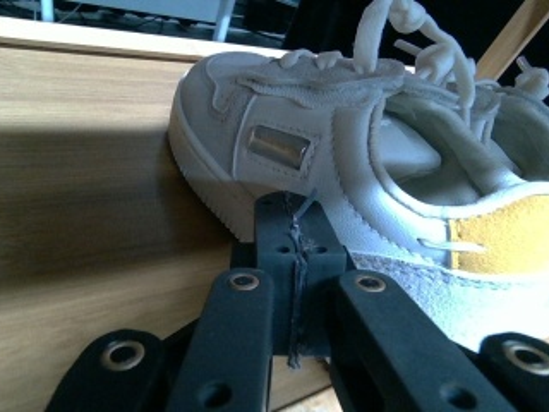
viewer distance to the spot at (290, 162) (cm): 11
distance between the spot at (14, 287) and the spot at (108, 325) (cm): 3
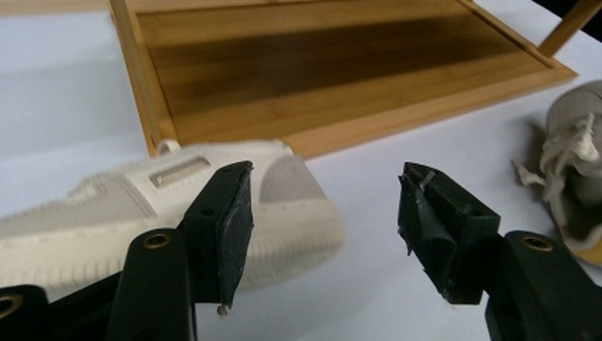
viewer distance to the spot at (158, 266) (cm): 6
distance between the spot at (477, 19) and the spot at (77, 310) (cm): 52
